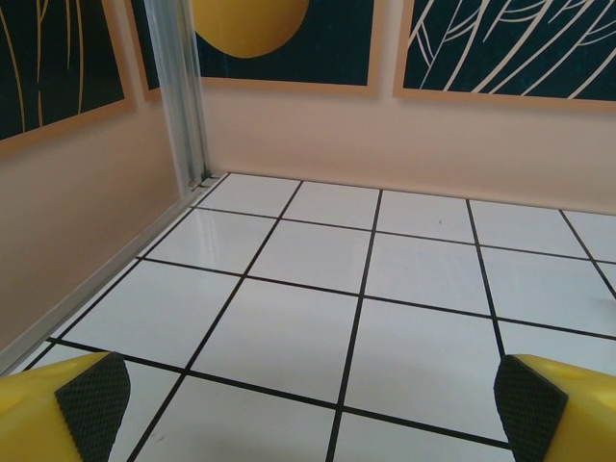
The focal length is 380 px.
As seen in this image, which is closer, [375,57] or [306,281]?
[306,281]

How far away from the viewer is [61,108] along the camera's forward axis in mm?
335

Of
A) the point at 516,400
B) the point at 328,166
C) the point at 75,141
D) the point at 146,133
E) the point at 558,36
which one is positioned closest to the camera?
the point at 516,400

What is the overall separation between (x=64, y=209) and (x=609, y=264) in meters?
0.494

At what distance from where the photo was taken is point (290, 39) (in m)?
0.445

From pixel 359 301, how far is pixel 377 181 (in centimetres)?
24.6

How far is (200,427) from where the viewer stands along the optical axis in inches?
8.28

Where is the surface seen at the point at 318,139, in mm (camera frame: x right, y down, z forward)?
(15, -122, 494)

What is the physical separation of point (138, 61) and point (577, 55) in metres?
0.467

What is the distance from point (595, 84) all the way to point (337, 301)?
0.358 meters

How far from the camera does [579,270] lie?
0.331 metres

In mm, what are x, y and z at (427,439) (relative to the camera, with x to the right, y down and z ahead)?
(66, 112, 205)

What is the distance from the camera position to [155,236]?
0.378 m

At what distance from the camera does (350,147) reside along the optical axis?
0.490 m

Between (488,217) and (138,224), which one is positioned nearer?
(488,217)

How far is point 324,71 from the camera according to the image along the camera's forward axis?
452 mm

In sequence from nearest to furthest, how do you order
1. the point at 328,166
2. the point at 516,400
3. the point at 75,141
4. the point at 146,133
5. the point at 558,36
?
the point at 516,400 → the point at 75,141 → the point at 558,36 → the point at 146,133 → the point at 328,166

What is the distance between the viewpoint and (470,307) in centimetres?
29.3

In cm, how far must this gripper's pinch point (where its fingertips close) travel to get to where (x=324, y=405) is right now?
14.5

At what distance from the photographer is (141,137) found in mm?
442

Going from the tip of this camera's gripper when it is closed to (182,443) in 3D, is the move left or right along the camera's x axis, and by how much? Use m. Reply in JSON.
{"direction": "left", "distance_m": 0.068}

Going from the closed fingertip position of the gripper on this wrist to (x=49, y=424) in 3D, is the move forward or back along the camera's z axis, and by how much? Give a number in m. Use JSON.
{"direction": "back", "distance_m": 0.027}

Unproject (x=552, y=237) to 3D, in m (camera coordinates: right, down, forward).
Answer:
(0.247, 0.004, 0.377)

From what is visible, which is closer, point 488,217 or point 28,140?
point 28,140

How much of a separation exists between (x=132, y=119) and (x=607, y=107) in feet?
1.689

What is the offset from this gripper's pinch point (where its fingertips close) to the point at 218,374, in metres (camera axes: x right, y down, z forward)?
(-0.057, 0.055, 0.146)

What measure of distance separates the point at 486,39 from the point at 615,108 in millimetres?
154
